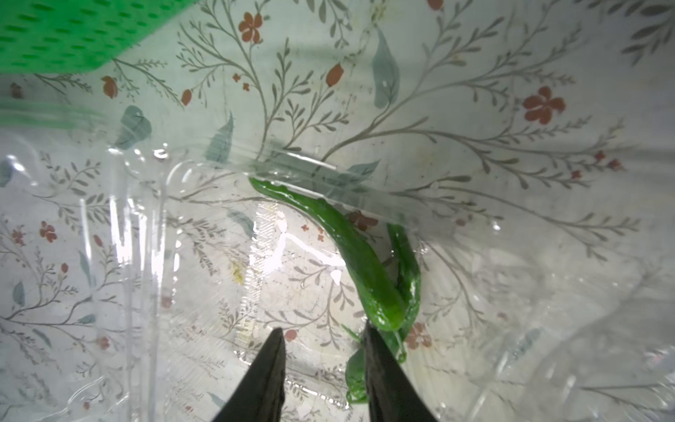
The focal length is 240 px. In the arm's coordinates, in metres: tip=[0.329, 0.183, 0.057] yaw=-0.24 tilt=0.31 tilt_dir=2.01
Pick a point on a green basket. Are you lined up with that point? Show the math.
Green basket: at (57, 36)
Spot straight below the gripper: (344, 278)
Error right in the image ~ -0.113 m
Error up in the image ~ 0.111 m
Image right, in the arm's axes = (cos(yaw), sin(yaw)) = (cos(-0.24), sin(-0.24)) = (0.971, -0.238)
Image up, in the arm's axes = (-sin(yaw), cos(yaw)) = (0.238, 0.971)
Move = error right * image right + error up * image up = -0.113 * (0.971, -0.238) + 0.111 * (0.238, 0.971) = (-0.083, 0.135) m
Target = tip + move = (0.329, 0.183) + (-0.083, 0.135) = (0.246, 0.318) m
Length of the move = sqrt((-0.083)**2 + 0.135**2) = 0.158 m
Lined up (within 0.02 m)? 0.158 >= 0.02, so no
